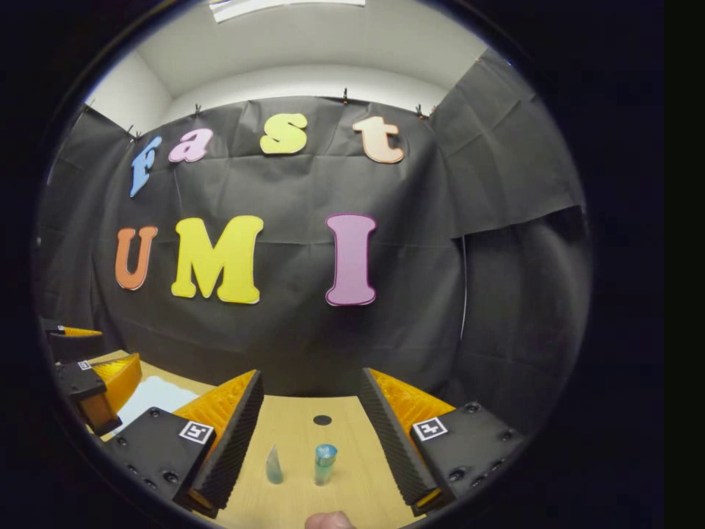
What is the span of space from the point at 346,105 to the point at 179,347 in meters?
1.372

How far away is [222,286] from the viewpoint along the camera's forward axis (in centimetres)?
72.9

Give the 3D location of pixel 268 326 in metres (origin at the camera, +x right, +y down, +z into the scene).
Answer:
(-0.275, 0.232, 0.741)

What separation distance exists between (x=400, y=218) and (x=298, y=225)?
0.357 metres

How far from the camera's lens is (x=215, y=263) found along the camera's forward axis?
734 mm

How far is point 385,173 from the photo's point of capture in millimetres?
845

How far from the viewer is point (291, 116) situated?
0.840 meters

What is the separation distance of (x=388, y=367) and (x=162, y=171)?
131.7 centimetres

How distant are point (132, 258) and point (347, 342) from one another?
0.983 metres

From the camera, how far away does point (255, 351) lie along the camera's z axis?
0.730 m

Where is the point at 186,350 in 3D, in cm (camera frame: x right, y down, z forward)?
(-61.3, 35.9, 69.6)

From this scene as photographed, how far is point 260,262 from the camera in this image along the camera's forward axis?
758 mm

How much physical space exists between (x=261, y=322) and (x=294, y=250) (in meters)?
0.295

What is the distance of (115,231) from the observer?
0.696 metres

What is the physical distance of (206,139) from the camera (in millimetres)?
768

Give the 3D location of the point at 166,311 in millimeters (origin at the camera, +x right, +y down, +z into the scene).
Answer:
(-706, 193, 706)

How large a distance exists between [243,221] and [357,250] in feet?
1.325

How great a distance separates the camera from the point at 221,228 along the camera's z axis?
749 millimetres
